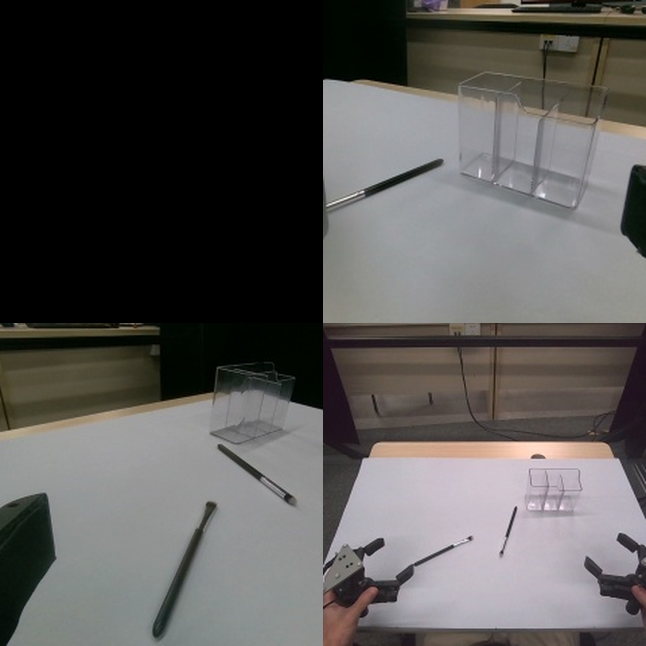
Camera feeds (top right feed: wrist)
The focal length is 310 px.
Does the organizer at <531, 135> have a width larger than 240 mm? (Y/N)
Answer: N
